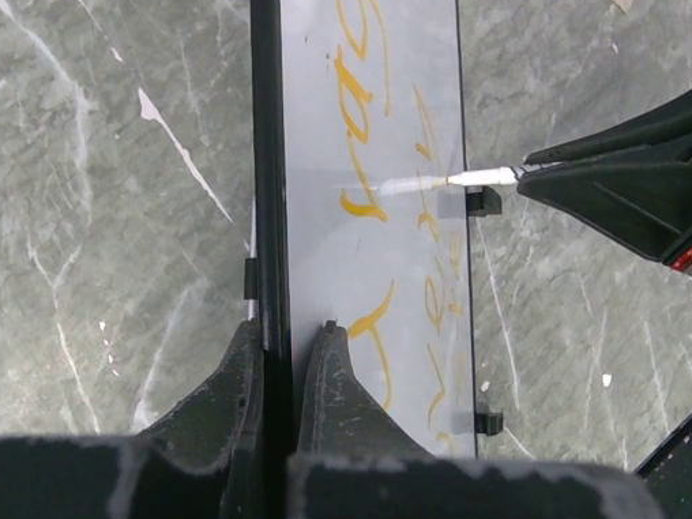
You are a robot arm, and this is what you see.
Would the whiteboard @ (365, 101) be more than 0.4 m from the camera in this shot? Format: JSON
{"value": false}

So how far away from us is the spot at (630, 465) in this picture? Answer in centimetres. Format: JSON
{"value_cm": 46.2}

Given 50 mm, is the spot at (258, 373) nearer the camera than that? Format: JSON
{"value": false}

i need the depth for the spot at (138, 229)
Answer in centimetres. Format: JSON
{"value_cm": 35.7}

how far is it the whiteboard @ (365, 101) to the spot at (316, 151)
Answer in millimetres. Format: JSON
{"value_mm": 39}

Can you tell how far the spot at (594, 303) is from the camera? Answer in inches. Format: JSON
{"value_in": 18.1}

